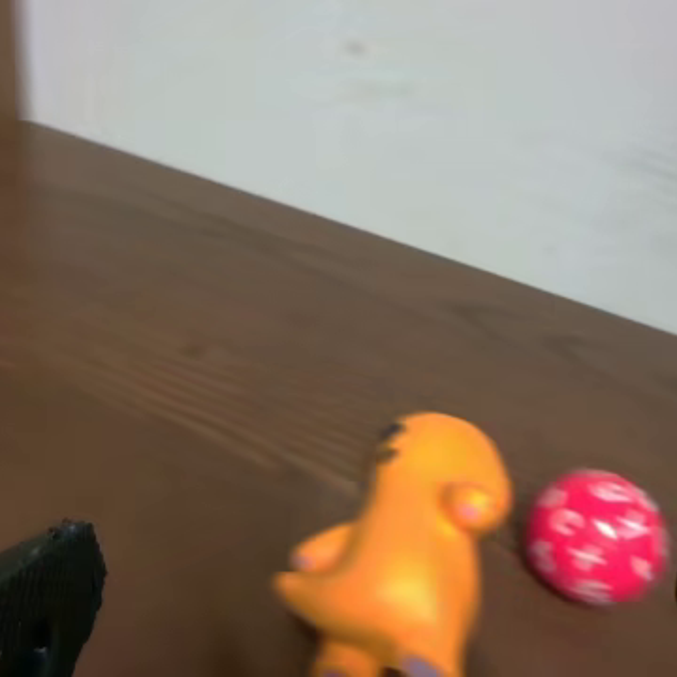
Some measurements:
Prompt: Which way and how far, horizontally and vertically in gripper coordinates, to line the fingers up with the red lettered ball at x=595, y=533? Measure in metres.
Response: Right: 0.099 meters, down: 0.133 meters

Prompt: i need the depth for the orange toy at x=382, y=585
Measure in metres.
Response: Approx. 0.219 meters

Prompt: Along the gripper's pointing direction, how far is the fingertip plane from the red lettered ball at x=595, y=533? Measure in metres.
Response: Approx. 0.144 meters

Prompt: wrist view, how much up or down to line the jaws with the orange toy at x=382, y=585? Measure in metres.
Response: Down: 0.103 meters

